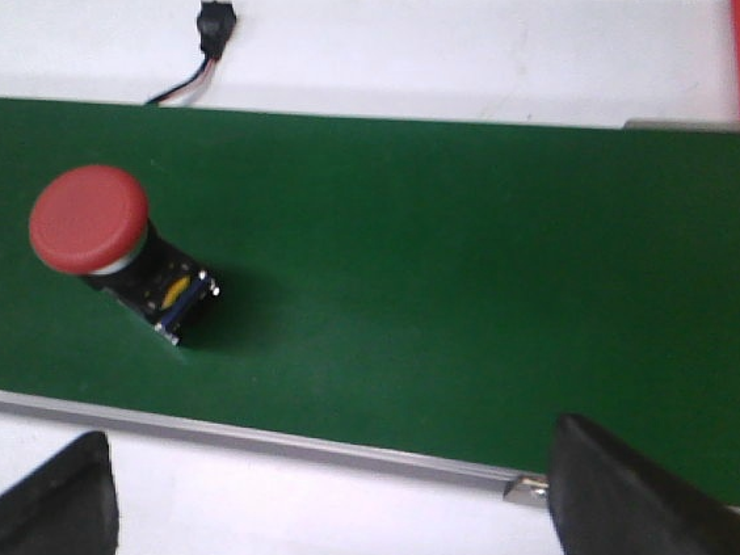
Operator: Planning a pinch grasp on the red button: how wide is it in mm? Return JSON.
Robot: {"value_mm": 37}
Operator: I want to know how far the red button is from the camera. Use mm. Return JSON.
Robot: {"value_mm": 197}
